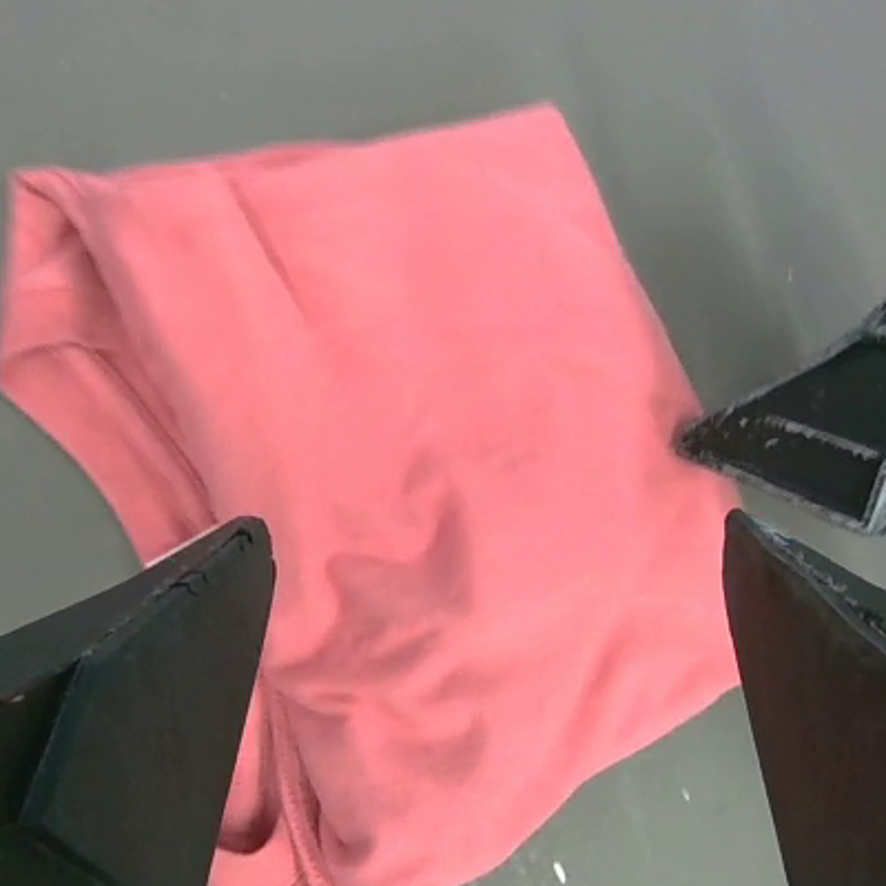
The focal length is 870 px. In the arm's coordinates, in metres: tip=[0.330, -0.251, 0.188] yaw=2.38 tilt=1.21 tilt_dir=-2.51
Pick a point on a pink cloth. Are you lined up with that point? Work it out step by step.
Pink cloth: pixel (390, 346)
Where the gripper would land if lowered straight down: (320, 603)
Error right in the image ≈ 0.018 m
Error up in the image ≈ 0.084 m
Image right, in the arm's axes = (cos(yaw), sin(yaw)) = (cos(2.38), sin(2.38)) = (-0.724, 0.690)
Image up, in the arm's axes = (-sin(yaw), cos(yaw)) = (-0.690, -0.724)
Move = error right × image right + error up × image up = 0.018 × (-0.724, 0.690) + 0.084 × (-0.690, -0.724) = (-0.071, -0.048) m
New position = tip + move = (0.330, -0.251) + (-0.071, -0.048) = (0.259, -0.299) m
Length of the move = √((-0.071)² + (-0.048)²) = 0.086 m
Lined up (within 0.02 m)? 0.086 ≥ 0.02, so no
